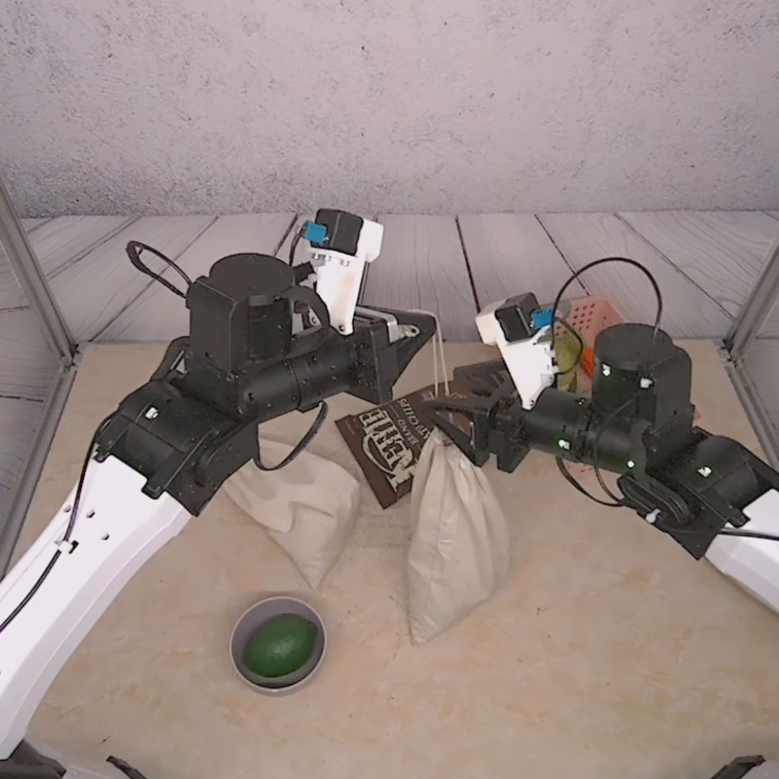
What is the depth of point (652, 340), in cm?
53.5
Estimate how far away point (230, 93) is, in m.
0.945
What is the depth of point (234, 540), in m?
0.964
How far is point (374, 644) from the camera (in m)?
0.900
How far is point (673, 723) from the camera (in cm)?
83.6
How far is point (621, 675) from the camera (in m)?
0.870
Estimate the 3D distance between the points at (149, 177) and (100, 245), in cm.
15.6
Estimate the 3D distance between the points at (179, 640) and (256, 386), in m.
0.530
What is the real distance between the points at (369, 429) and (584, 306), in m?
0.428
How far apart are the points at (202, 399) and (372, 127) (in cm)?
62.0
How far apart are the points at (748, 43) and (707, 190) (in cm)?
21.3
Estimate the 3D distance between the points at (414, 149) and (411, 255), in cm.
18.1
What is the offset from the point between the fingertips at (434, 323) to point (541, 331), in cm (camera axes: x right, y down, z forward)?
8.5, 1.0, -3.4
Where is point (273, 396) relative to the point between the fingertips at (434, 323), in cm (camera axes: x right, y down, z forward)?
-12.8, 6.3, -10.6
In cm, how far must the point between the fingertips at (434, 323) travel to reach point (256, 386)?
18.8
